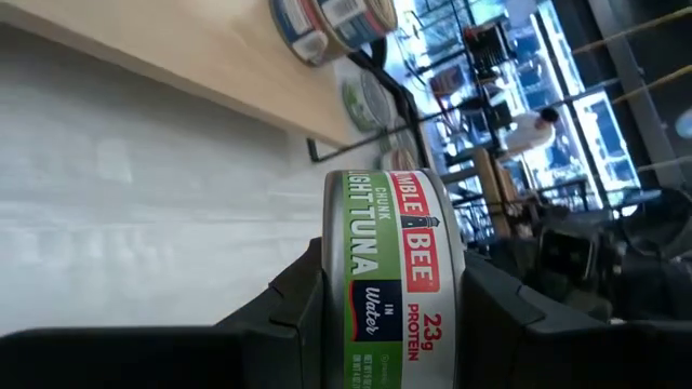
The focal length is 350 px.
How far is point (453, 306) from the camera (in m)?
0.081
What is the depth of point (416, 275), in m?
0.083
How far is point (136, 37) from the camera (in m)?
0.182
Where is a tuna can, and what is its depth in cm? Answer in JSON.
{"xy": [393, 247], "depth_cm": 8.6}
